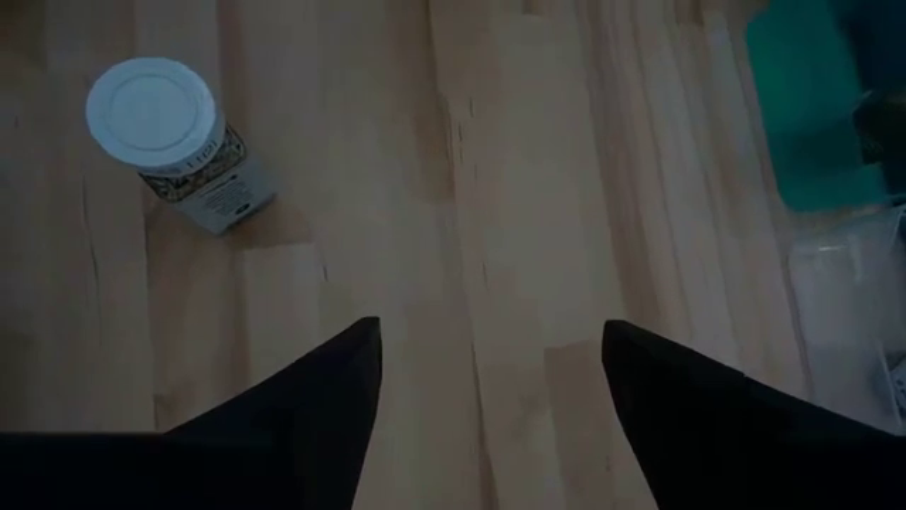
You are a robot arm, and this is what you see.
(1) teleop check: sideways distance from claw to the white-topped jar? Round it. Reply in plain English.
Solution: Laterally, the white-topped jar lies away from the gripper tips by 0.12m left.
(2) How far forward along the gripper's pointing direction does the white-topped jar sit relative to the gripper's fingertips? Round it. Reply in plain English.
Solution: The along-axis distance from the fingertips to the white-topped jar works out to 0.08m.
